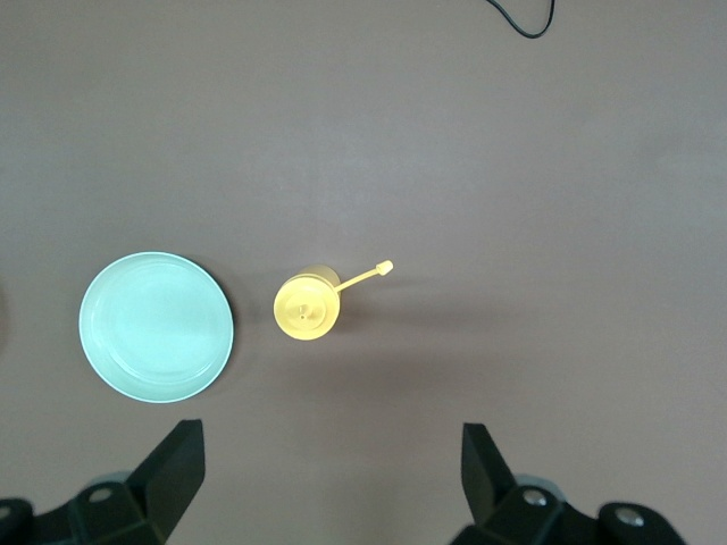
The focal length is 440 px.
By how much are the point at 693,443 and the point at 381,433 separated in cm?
43.9

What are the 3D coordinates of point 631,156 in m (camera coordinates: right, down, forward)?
(0.346, -0.155, 0.570)

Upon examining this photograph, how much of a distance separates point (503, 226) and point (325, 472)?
41.7cm

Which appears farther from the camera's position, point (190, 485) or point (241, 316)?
point (241, 316)

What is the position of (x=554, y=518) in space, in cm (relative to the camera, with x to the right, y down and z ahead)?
(4.2, 5.5, 9.8)

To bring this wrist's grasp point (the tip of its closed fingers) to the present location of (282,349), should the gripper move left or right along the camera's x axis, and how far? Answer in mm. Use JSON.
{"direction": "left", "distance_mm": 102}

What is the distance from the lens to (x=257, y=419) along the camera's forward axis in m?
0.603

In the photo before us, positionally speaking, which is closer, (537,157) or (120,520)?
(120,520)

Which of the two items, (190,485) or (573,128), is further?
(573,128)

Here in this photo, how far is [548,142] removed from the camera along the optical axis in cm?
56.7

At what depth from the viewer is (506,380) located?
0.598 metres

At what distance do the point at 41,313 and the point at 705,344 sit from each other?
35.58 inches

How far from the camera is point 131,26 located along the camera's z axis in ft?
1.804

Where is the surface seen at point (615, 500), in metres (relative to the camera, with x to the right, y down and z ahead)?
(0.354, 0.321, 0.619)

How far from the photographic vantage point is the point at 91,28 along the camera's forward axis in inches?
21.64

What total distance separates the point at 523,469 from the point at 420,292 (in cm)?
29.2

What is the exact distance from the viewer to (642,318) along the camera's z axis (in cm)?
59.2

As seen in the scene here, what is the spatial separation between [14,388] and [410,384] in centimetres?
54.2

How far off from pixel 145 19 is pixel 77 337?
1.393 ft

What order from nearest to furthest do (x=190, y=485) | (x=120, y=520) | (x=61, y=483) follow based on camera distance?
(x=120, y=520)
(x=190, y=485)
(x=61, y=483)

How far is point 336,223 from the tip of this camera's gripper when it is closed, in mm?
432

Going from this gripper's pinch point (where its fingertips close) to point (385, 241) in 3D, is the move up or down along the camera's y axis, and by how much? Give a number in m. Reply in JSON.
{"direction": "up", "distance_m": 0.103}

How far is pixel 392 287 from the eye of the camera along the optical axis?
0.585 m

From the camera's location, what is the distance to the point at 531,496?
10.4 cm

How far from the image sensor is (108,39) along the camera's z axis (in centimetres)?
55.1

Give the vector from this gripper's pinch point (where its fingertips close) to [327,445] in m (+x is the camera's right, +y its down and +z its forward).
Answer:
(-0.043, 0.177, 0.443)

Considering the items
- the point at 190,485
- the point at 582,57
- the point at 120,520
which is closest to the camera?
the point at 120,520
